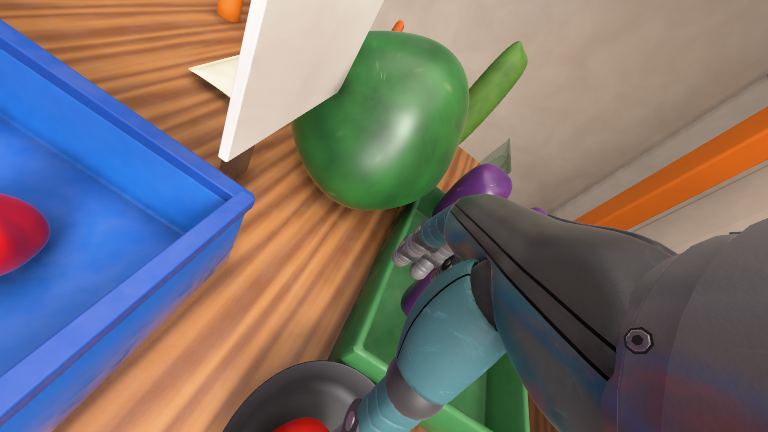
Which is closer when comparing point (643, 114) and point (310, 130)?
point (310, 130)

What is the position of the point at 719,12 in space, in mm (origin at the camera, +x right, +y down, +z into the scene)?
(2264, -1373, 1972)

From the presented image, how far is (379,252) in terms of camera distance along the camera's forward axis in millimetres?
734

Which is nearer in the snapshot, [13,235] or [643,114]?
[13,235]

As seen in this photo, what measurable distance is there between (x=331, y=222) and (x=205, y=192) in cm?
33.6

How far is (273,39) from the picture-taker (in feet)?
0.835

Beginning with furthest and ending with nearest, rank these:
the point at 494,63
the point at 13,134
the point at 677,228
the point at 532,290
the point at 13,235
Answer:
the point at 677,228 > the point at 494,63 > the point at 13,134 > the point at 13,235 > the point at 532,290

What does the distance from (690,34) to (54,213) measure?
3.382 meters

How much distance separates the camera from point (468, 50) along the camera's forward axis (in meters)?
2.543

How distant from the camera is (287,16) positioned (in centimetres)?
25.1

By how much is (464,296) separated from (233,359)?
1.656 feet

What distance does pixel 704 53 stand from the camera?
6.919 feet

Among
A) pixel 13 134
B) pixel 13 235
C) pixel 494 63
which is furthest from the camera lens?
pixel 494 63

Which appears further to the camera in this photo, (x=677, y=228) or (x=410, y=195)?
(x=677, y=228)

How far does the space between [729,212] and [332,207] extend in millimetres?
2398

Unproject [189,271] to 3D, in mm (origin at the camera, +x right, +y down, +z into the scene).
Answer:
(-262, 75, 394)

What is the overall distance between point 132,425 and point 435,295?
1.629 ft

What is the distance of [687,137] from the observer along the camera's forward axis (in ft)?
7.589

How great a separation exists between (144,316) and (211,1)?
1.140 metres

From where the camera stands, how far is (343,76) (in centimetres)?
51.5

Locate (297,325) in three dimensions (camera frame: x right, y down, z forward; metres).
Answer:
(-0.162, 0.204, 0.546)

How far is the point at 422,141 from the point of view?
56.5cm

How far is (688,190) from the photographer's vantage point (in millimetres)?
1711
